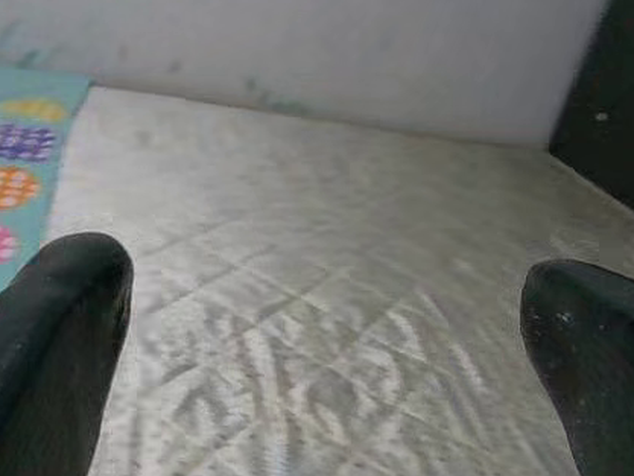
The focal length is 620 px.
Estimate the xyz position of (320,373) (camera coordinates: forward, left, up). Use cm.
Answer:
(69.0, -0.3, -15.1)

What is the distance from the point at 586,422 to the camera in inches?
3.39

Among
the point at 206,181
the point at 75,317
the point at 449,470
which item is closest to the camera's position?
the point at 75,317

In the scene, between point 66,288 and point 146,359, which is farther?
point 146,359

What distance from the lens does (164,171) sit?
105.9 centimetres

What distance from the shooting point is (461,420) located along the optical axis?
26.81 inches

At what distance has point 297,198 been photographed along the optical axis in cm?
108.9

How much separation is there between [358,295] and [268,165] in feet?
1.42

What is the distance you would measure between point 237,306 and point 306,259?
174mm

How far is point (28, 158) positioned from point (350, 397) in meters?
0.66

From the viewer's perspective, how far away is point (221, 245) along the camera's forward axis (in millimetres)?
886

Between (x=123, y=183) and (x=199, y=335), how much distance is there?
389 mm

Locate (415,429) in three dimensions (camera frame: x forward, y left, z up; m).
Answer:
(0.648, -0.102, -0.200)

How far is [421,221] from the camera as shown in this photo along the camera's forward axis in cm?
113.4

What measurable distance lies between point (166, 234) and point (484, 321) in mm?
464

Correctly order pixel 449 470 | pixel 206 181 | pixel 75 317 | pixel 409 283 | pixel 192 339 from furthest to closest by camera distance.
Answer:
pixel 206 181
pixel 409 283
pixel 192 339
pixel 449 470
pixel 75 317

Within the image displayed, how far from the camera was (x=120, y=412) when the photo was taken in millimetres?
573

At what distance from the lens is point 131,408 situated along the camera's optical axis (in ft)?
1.90

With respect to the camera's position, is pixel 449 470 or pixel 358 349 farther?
pixel 358 349

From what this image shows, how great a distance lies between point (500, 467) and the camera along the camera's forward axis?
63.3 cm

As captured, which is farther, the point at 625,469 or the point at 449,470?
the point at 449,470

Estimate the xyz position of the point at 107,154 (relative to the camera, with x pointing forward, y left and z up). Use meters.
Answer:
(1.058, 0.364, 0.144)

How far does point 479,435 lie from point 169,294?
390 mm
